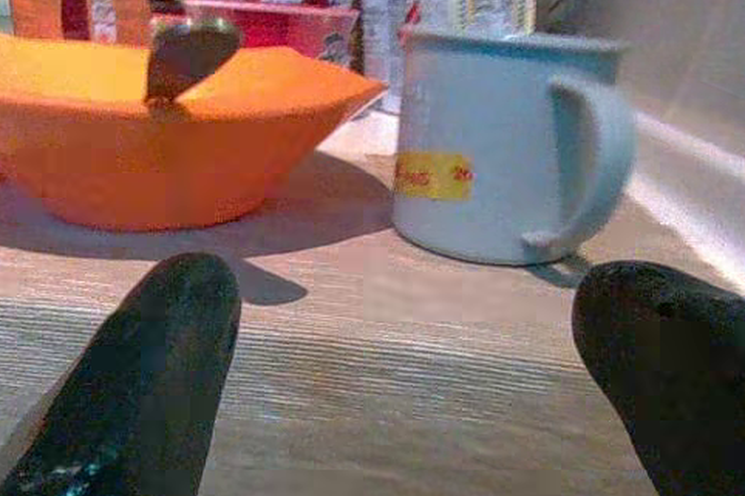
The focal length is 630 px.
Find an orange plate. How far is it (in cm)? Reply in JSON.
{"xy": [56, 115], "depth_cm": 16.7}
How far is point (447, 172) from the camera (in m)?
0.220
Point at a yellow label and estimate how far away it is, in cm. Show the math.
Location: (441, 176)
Opposite edges: (433, 152), (433, 198)
Size in the image = 198 - 152 = 46 px
True size ≈ 1.7 cm
Depth = focal length × true size / size in the image = 630 × 1.7 / 46 = 23.3 cm
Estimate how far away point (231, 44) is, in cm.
13.6
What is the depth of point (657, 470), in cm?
8.5
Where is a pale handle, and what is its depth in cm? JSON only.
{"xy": [608, 115], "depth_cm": 18.3}
